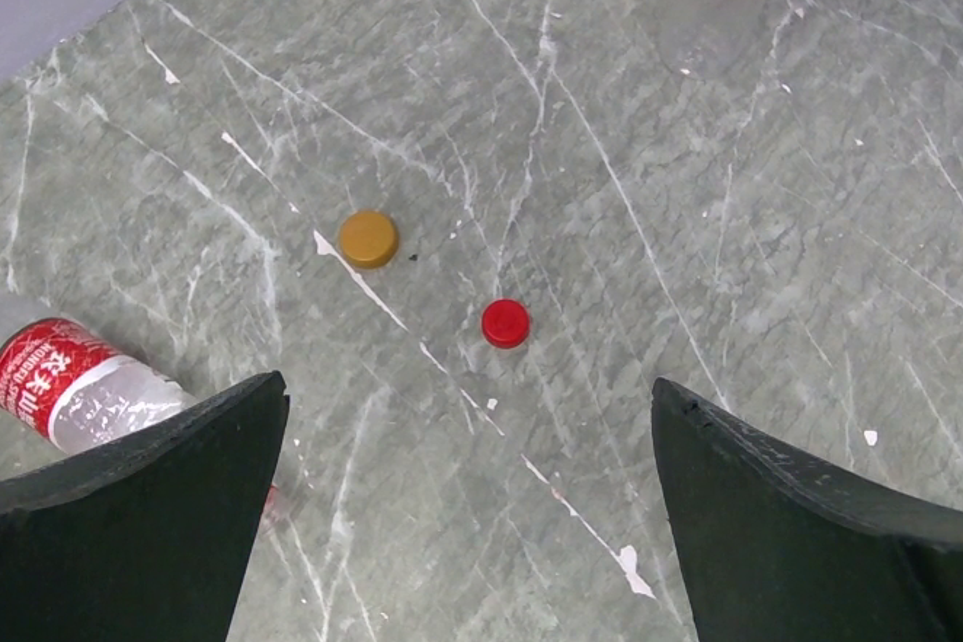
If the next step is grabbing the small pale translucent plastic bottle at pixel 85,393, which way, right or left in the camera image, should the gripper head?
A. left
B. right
A. left
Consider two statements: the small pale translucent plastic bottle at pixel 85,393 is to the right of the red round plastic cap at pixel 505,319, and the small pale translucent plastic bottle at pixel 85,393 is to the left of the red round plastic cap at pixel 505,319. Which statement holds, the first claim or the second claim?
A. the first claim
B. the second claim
B. the second claim
